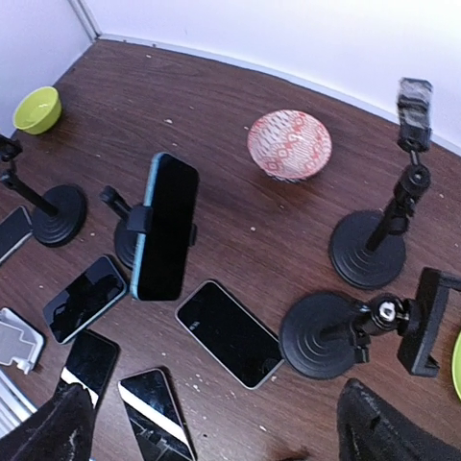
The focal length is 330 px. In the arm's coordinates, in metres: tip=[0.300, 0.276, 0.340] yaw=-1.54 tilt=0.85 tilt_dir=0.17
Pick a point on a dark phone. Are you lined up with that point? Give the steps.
Dark phone: at (161, 250)
Going straight down, the gripper lands at: (255, 373)
Offset right in the picture ≈ -0.080 m
Offset up in the picture ≈ 0.125 m
Picture right, in the arm's axes = (cos(yaw), sin(yaw)) = (cos(-1.54), sin(-1.54)) = (0.031, -1.000)
Picture up, in the arm's axes = (-sin(yaw), cos(yaw)) = (1.000, 0.031)
Move = offset right · picture right + offset up · picture up = -0.080 · (0.031, -1.000) + 0.125 · (1.000, 0.031) = (0.123, 0.084) m
Goal = tip + move = (0.300, 0.276) + (0.123, 0.084) = (0.423, 0.360) m
Distance to move = √(0.123² + 0.084²) = 0.149 m
Lined up (within 0.02 m)? 0.149 ≥ 0.02, so no
